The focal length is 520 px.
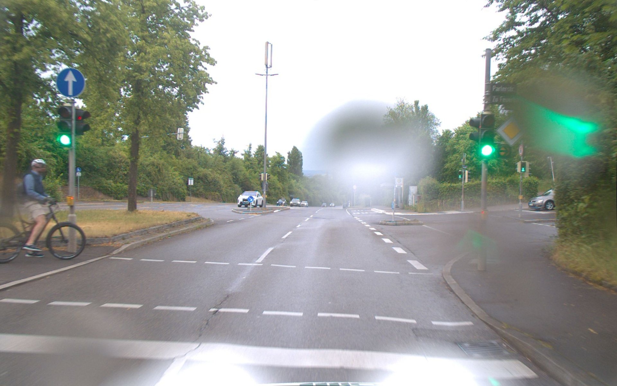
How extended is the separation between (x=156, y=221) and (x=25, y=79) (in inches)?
254

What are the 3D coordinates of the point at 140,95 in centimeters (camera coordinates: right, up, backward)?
(-663, 344, -1992)

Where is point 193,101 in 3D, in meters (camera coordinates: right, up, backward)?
(-4.52, 3.16, -19.59)

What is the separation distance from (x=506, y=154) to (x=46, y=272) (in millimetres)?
43760

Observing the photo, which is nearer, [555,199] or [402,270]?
[402,270]

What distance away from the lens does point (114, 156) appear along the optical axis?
173 ft

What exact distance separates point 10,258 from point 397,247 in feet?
35.2

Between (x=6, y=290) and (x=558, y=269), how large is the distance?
9950 mm

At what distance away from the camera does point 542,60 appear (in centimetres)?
1353

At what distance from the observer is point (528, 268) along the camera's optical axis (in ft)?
36.1

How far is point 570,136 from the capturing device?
11.4m

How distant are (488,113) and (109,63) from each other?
910cm

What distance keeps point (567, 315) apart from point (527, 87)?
19.8 ft

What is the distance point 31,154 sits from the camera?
37510 mm

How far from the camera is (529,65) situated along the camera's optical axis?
555 inches

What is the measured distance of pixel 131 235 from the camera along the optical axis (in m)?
14.0

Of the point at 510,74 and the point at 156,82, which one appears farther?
the point at 156,82

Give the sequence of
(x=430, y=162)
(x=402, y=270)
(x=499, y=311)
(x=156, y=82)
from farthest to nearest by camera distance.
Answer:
(x=430, y=162)
(x=156, y=82)
(x=402, y=270)
(x=499, y=311)

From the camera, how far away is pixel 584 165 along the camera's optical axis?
981cm

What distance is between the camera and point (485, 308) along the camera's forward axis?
23.9ft

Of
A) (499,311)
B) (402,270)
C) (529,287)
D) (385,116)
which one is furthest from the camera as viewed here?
(385,116)

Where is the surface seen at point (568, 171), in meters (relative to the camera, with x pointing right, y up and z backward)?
(5.40, 0.38, -10.97)

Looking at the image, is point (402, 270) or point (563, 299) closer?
point (563, 299)
